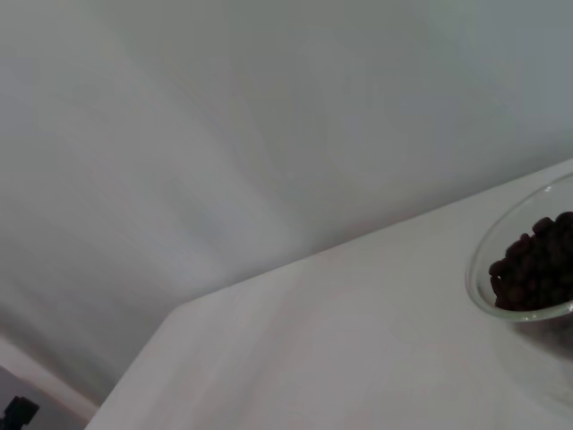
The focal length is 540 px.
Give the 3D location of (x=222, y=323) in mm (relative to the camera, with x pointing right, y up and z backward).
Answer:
(-86, -131, -662)

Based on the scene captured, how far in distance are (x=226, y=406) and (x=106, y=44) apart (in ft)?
1.17

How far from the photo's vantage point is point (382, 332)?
0.42 meters

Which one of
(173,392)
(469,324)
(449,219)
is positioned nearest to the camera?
(469,324)

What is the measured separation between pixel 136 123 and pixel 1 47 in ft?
0.51

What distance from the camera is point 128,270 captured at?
793 mm

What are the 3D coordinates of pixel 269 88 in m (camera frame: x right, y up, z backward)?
(-0.021, 0.115, -0.487)

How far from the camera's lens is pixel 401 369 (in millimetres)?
379

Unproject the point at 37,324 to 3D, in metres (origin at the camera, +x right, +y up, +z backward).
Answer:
(-0.487, -0.207, -1.044)

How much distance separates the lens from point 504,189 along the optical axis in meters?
0.46

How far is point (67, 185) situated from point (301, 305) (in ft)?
1.15

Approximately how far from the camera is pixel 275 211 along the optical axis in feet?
1.99

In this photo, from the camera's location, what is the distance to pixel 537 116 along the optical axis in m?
0.42

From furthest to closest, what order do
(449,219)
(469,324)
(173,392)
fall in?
(173,392) > (449,219) > (469,324)

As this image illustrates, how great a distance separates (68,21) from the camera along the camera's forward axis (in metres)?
0.51

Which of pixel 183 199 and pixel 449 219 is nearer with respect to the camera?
pixel 449 219

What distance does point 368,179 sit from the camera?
52.4 cm

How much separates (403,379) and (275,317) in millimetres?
226

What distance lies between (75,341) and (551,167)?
909mm

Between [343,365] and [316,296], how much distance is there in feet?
0.41

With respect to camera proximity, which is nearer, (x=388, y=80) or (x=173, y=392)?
(x=388, y=80)

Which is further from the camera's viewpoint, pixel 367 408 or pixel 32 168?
pixel 32 168

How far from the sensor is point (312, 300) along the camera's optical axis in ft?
1.79
